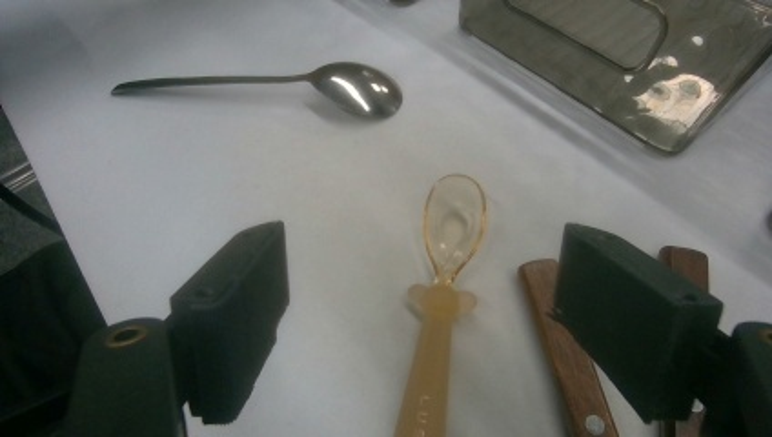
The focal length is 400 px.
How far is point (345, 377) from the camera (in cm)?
15.3
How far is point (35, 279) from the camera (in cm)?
24.8
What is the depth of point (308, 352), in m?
0.159
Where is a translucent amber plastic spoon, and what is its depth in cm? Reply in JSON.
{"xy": [454, 212], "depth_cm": 18.6}
